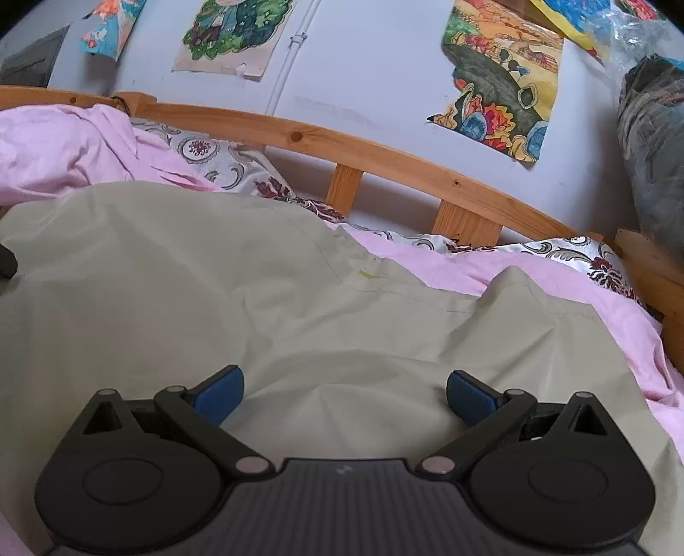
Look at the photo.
Point to a pink sheet.
=> (556, 278)
Locate a wooden bed rail with one point.
=> (385, 158)
Tell me the distance from the viewpoint to point (363, 125). (Unit: inches)
=> 20.4 inches
Work out how far point (499, 137) is from the camera's viewpoint. (Unit: inches)
=> 19.2 inches
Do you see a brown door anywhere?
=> no
